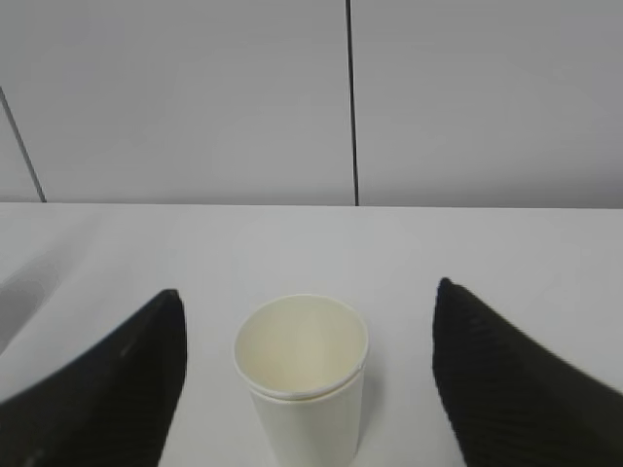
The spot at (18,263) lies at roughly 50.6 centimeters from the camera.
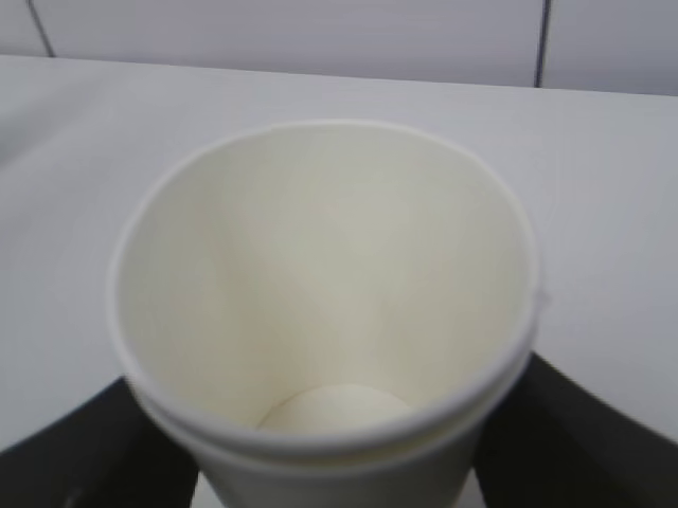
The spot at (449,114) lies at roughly 30.6 centimeters from the camera.
